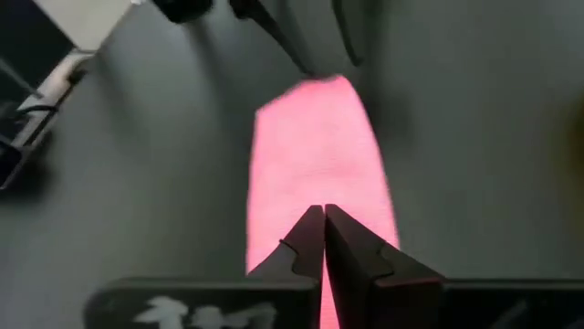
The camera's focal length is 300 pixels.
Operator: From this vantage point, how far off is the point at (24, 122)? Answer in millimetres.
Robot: 286mm
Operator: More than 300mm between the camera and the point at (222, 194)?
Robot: no
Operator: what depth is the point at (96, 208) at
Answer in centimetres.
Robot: 22.3cm
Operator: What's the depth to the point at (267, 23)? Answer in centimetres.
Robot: 16.1cm
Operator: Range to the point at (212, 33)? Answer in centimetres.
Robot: 32.9cm
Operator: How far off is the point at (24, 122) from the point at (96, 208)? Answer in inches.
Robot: 5.9in
